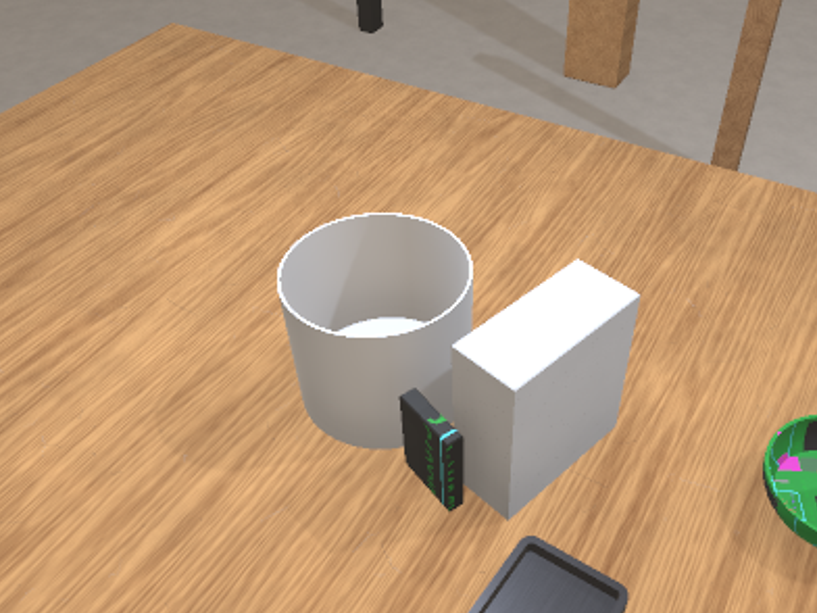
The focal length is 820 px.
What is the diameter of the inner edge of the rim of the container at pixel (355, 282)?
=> 0.10m.
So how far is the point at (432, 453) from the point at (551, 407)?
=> 0.06m.
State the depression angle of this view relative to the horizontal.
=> 42°.
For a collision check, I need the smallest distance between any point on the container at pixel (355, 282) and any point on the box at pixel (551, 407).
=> 0.03m.
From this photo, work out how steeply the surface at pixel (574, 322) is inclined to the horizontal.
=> 0°.
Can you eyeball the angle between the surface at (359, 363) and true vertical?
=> 0°.
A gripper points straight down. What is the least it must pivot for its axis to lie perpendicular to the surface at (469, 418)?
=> 90°.
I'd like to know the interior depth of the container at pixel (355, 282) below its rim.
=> 0.08m.
